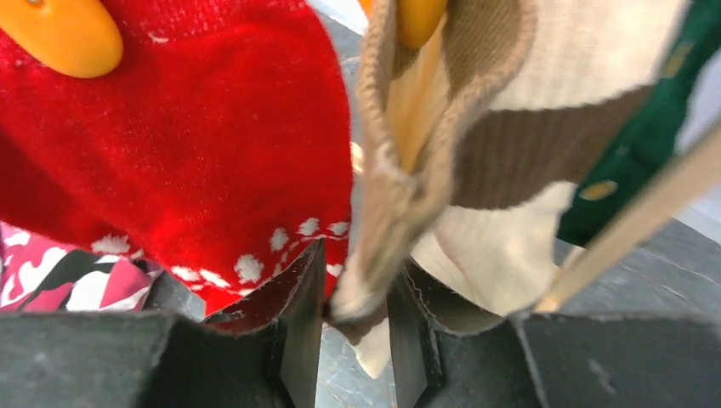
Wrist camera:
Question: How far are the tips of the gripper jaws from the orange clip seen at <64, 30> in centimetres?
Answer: 11.3 cm

